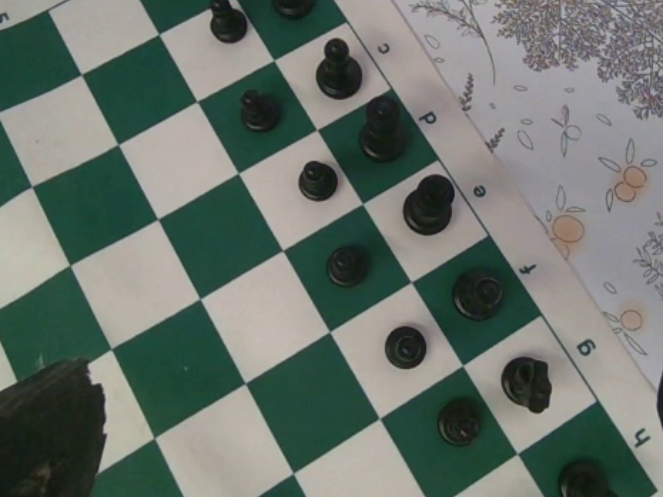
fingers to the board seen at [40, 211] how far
8.2 inches.

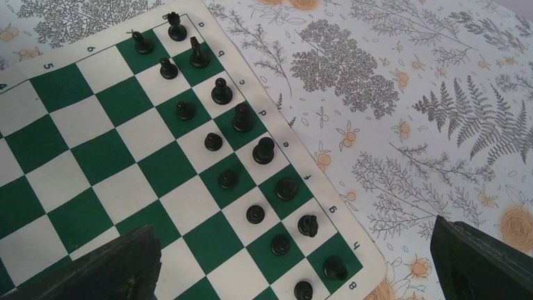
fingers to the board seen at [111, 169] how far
8.6 inches.

